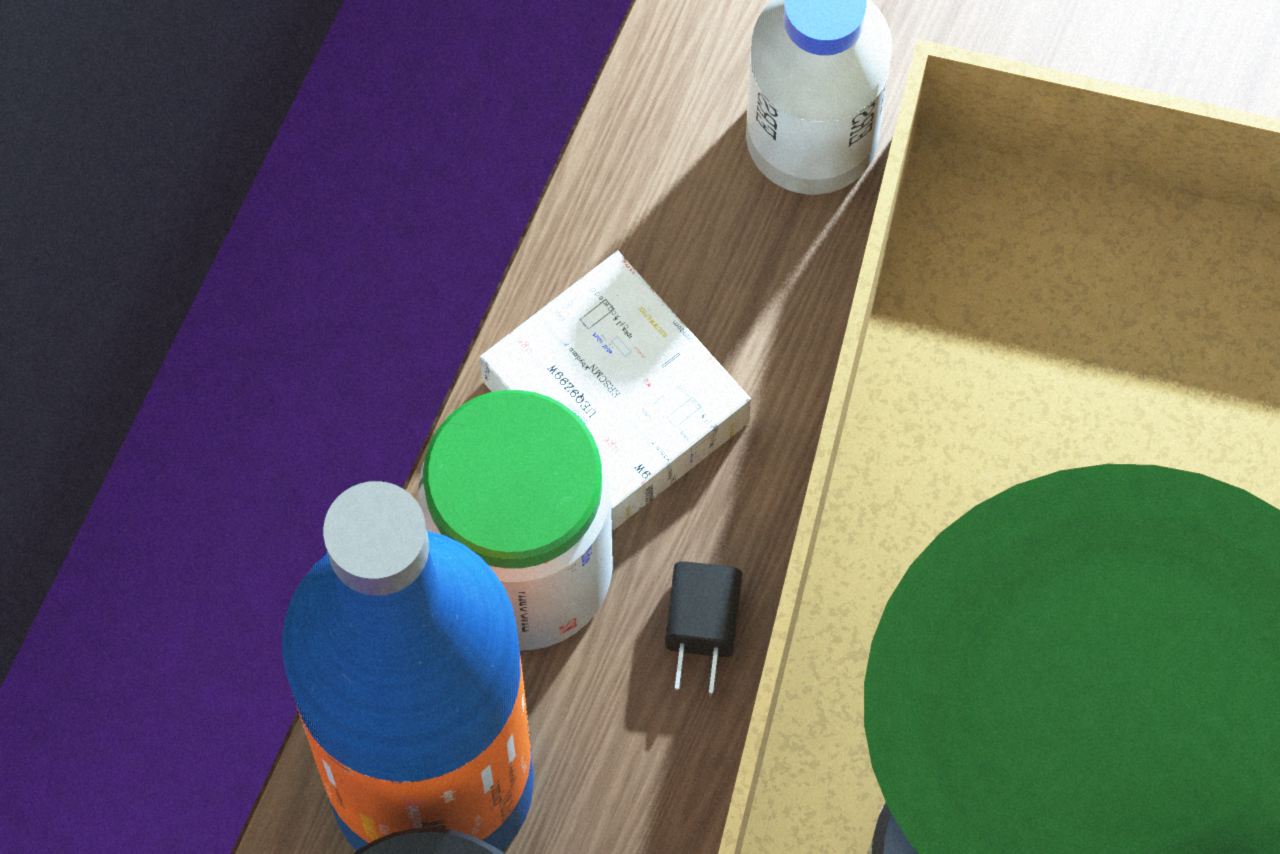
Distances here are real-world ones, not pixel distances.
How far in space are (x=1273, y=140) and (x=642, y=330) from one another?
0.811 ft

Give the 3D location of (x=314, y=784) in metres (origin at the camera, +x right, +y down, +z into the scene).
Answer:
(-0.121, 0.133, 1.350)

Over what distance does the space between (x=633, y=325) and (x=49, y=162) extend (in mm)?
581

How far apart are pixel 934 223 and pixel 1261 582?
24.1 cm

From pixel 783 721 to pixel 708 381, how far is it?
0.131m

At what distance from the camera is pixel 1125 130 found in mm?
1386

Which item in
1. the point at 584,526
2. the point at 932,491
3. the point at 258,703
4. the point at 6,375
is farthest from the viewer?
the point at 258,703

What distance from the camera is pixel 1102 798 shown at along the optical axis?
128.5 centimetres

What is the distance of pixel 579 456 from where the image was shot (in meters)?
1.274

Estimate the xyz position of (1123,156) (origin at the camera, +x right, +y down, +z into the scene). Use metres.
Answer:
(0.187, -0.105, 1.408)

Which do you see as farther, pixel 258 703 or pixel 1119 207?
pixel 258 703

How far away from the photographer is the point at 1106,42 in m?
1.451

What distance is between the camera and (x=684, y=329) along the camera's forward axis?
4.527 ft

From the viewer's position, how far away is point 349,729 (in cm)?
115.8

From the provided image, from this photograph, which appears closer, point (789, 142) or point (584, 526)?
point (584, 526)

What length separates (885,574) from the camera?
1374mm

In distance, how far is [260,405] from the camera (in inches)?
87.06
